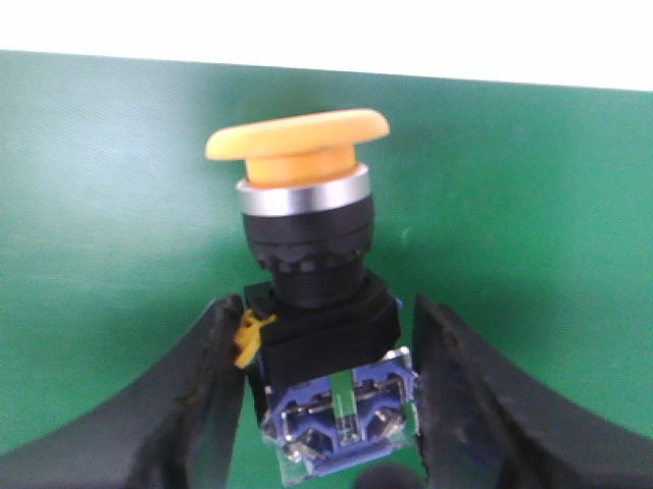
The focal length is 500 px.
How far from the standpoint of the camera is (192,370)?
85 mm

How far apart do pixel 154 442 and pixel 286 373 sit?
1.74 inches

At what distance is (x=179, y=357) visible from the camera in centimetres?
9.0

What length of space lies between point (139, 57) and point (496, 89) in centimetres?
10.7

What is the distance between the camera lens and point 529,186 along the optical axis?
15.9 centimetres

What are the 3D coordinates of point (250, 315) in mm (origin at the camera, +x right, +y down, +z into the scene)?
(-18, 21, 115)

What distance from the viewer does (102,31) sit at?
0.521 feet

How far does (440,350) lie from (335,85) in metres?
0.085

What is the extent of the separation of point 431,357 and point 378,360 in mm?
12

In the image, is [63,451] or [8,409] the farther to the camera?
[8,409]

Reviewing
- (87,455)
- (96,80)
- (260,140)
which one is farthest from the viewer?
(96,80)

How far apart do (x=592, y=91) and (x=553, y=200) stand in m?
0.035

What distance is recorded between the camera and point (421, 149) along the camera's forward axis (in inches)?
6.09

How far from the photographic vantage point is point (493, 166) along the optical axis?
6.19 inches

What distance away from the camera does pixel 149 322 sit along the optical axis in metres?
0.161

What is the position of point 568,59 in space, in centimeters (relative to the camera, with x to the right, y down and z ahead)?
(8.6, -5.8, 18.0)

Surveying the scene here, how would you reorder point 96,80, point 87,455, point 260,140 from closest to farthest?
point 87,455 → point 260,140 → point 96,80

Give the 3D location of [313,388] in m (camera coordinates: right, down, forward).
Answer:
(-0.003, 0.038, 0.115)

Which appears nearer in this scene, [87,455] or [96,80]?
[87,455]

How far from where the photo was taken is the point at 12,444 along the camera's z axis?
0.166 metres

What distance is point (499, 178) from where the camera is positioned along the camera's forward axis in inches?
6.22

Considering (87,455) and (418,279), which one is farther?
(418,279)

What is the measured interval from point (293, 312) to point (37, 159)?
0.095m
